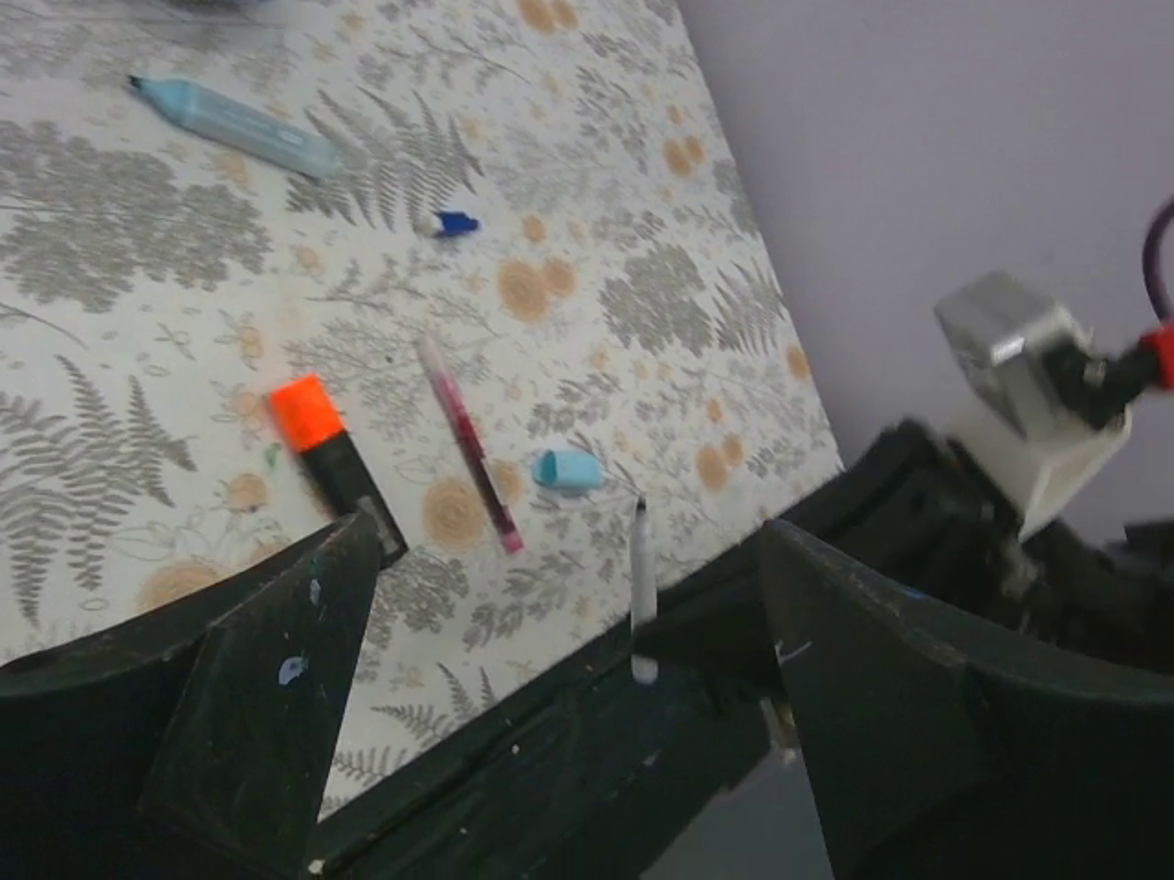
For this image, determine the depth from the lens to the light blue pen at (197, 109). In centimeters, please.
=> I'd estimate 35.5cm.
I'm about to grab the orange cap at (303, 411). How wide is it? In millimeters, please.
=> Around 26mm, I'd say.
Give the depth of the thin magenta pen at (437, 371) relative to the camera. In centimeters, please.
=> 42.6cm or so.
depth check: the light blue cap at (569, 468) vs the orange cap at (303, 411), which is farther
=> The light blue cap lies farther out.
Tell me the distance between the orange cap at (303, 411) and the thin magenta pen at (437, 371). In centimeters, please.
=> They're about 9.4cm apart.
